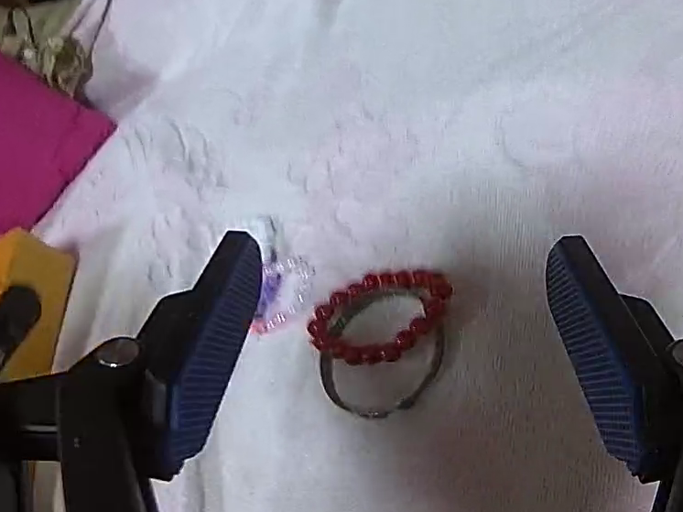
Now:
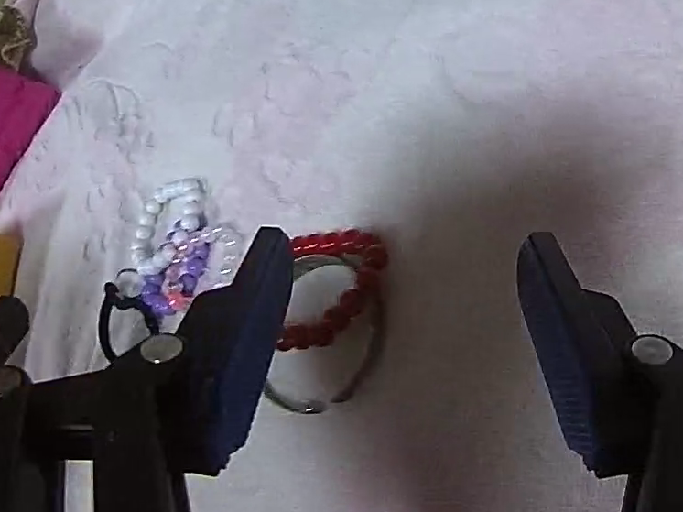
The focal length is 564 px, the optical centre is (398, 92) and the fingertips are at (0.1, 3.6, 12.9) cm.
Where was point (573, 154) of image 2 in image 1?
[608, 213]
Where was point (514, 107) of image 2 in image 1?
[561, 173]
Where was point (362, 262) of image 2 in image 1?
[429, 294]
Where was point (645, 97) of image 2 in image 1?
[667, 170]
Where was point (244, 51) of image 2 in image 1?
[317, 107]
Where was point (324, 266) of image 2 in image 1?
[394, 297]
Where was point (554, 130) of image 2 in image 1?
[593, 193]
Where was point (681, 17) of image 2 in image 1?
out of view
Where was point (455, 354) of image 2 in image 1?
[505, 370]
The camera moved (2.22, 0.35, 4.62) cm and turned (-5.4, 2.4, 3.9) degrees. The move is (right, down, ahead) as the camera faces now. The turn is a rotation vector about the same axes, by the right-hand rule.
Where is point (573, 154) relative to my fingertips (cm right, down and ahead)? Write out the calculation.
In image 1: (608, 213)
Lens distortion: too large to triangulate
Depth by eye ≈ 18.4 cm
Right of the camera ≈ 5.9 cm
Down from the camera ≈ 2.1 cm
From the fingertips = (right, down, depth) - fingertips = (5.9, 2.1, 18.4) - (0.1, 3.6, 12.9) = (5.8, -1.5, 5.5) cm
Between the fingers? no
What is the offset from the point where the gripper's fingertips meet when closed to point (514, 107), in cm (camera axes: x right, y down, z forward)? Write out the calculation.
In image 1: (561, 173)
Lens distortion: too large to triangulate
Depth by eye ≈ 20.7 cm
Right of the camera = (x - centre x) · depth / focal length = (514 - 398) · 20.7 / 564 = 4.3 cm
Down from the camera = (y - centre y) · depth / focal length = (107 - 92) · 20.7 / 564 = 0.6 cm
From the fingertips = (right, down, depth) - fingertips = (4.3, 0.6, 20.7) - (0.1, 3.6, 12.9) = (4.2, -3.0, 7.8) cm
Between the fingers? no
